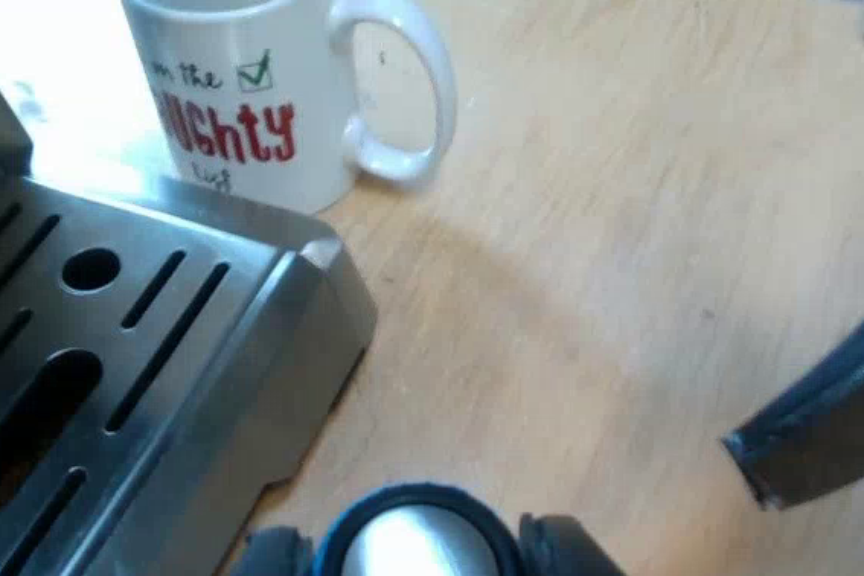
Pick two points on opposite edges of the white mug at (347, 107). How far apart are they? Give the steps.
Actual span ~ 11.3 cm
Opposite edges: (156, 107), (456, 107)
Apparent span = 456 - 156 = 300 px
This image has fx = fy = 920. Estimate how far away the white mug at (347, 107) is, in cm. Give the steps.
Depth = focal length * actual span / apparent span = 920 * 11.3 / 300 = 34.7 cm
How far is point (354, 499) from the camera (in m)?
0.300
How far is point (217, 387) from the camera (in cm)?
26.0
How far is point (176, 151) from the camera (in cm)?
36.6
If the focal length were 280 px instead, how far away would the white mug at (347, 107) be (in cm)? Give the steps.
Depth = focal length * actual span / apparent span = 280 * 11.3 / 300 = 10.5 cm
